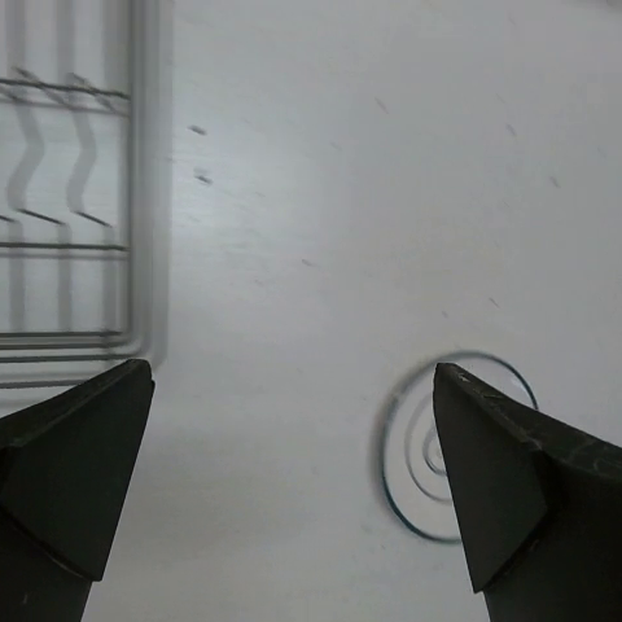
* **remaining TCP advance to the dish rack at (48, 292):** 16.6 cm
* **the dish rack at (48, 292) L/R of the jaws:** left
